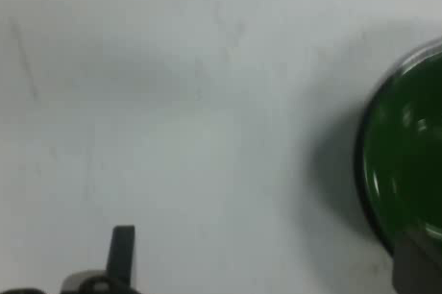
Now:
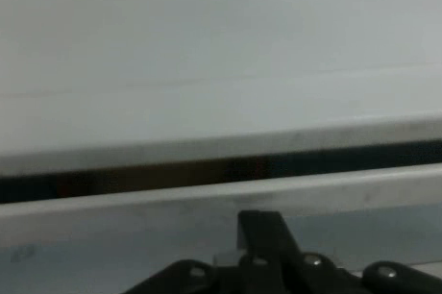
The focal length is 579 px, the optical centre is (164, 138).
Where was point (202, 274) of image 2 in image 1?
moved
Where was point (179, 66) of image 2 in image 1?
out of view
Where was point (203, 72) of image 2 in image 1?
out of view
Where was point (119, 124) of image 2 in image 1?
out of view
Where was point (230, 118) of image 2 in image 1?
out of view
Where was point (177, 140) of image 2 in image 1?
out of view
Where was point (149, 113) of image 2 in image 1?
out of view
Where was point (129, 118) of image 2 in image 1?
out of view
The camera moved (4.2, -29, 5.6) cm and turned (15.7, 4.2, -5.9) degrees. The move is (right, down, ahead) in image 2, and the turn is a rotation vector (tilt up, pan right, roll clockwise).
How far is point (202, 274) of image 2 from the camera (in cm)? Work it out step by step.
Match in image 1: it moved, so can't triangulate
Estimated depth ≈ 13.2 cm
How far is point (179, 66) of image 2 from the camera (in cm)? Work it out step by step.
Match in image 1: out of view, so can't triangulate
Estimated depth ≈ 19.2 cm
